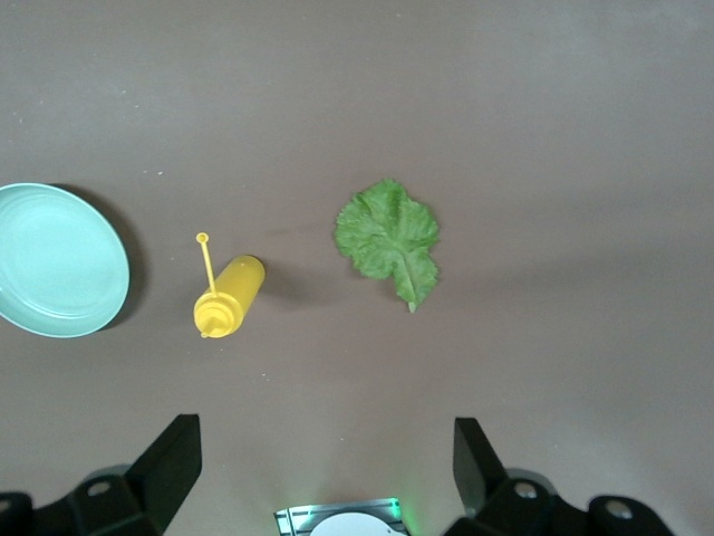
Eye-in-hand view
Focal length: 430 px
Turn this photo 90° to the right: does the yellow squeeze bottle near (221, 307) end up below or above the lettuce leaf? Above
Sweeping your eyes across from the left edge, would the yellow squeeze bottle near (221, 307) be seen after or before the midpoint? Before
